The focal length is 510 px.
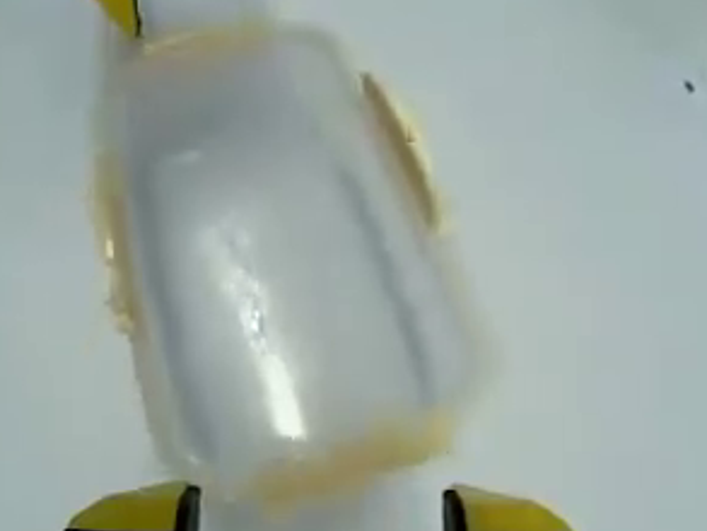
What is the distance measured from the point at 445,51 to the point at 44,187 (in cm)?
25.0

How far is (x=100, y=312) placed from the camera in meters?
0.214

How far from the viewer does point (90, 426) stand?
19.4cm

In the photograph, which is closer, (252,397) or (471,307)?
(252,397)

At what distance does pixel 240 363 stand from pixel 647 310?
21.1 centimetres

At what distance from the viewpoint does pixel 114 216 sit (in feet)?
0.766

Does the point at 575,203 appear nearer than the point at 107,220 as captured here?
No

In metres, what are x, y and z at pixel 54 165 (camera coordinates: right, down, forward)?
(-0.162, -0.055, 0.242)

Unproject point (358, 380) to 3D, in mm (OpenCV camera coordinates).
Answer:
(2, 49, 215)

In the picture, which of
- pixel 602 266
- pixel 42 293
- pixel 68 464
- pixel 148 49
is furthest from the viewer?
pixel 148 49

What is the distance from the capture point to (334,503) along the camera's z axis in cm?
19.4

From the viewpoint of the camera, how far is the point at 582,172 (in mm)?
274

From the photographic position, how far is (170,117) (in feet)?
0.851

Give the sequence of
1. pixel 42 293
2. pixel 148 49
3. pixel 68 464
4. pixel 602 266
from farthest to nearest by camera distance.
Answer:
pixel 148 49 > pixel 602 266 > pixel 42 293 > pixel 68 464

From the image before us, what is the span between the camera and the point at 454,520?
0.097m

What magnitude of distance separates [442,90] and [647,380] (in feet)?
0.646

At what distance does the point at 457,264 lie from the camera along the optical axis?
0.242 m

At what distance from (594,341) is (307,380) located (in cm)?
14.2

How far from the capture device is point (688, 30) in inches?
14.32

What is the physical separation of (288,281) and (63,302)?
108 mm

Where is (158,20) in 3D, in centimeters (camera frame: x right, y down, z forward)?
(-12.5, -16.1, 29.0)

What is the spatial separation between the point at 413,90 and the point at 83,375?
0.231 meters
